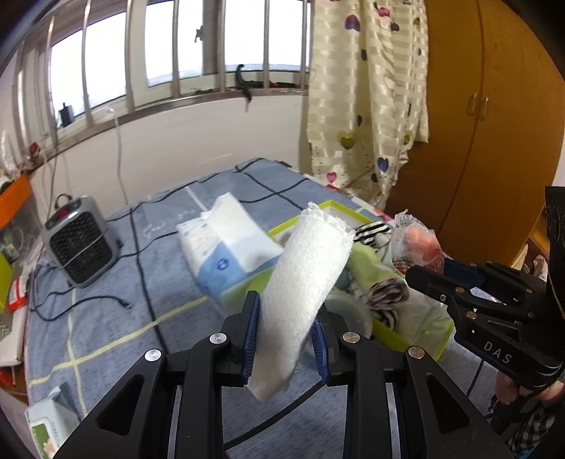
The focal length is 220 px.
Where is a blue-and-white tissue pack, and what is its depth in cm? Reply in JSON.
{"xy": [230, 244], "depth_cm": 23.6}
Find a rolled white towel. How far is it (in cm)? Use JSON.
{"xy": [304, 282], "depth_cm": 9.6}
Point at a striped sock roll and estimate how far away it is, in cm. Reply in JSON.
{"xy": [385, 295], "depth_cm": 19.8}
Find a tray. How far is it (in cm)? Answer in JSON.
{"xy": [417, 339], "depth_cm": 19.9}
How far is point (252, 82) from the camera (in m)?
0.57
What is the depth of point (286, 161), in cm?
76.0
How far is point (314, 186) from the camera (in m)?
0.48
